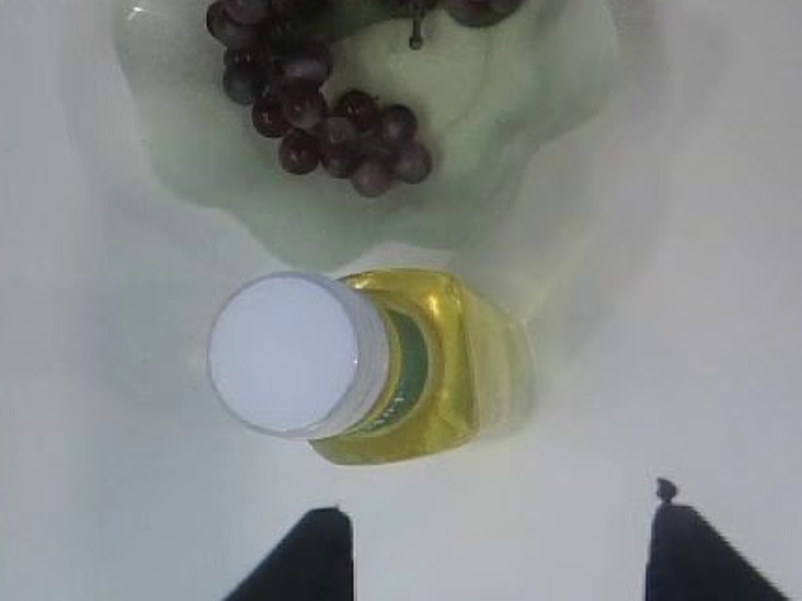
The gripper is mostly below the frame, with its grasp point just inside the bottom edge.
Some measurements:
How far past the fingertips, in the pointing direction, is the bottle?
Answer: 4.2 inches
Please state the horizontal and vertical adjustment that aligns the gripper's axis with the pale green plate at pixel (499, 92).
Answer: right: 0.1 inches, then up: 1.0 inches
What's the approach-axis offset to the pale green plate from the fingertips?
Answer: 13.2 inches
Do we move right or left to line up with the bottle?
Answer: left
